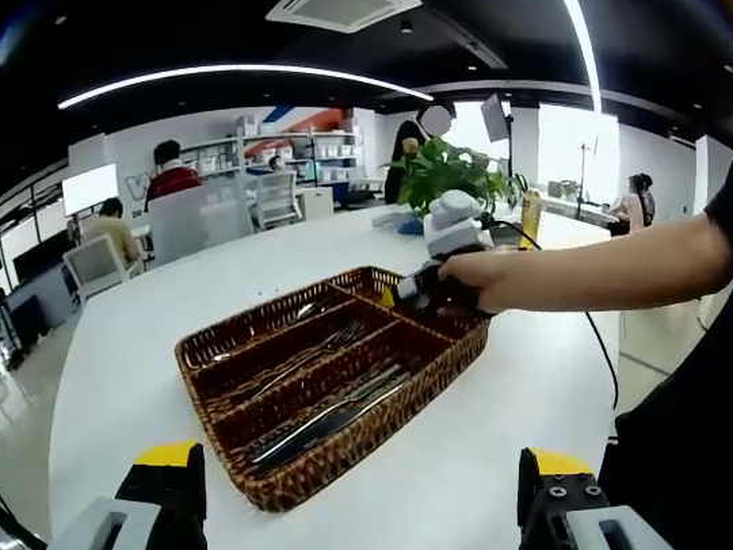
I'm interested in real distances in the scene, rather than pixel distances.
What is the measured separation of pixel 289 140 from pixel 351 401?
4.704m

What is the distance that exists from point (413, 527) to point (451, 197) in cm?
32.3

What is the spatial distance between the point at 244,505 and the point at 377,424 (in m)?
0.135

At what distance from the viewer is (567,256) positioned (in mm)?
217

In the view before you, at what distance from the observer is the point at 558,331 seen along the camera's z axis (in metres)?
0.371

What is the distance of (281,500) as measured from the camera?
0.511ft

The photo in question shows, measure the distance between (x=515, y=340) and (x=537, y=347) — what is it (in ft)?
0.114

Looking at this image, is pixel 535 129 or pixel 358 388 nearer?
pixel 358 388

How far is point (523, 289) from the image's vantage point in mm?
242

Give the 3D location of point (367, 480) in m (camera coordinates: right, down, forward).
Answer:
(0.001, 0.162, 0.185)

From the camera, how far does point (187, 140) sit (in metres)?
3.433

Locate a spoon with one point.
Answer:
(305,312)

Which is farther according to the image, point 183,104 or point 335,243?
point 183,104

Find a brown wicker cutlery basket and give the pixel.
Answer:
[271, 477]

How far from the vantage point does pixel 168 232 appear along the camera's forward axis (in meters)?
0.959

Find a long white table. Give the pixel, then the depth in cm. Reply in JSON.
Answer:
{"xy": [485, 500], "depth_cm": 15.8}

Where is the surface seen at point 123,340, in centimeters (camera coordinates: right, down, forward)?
(-46.9, 11.0, 39.4)

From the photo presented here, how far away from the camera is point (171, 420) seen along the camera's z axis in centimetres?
24.3

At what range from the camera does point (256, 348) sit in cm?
31.9

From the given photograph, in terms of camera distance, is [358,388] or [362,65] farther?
[362,65]
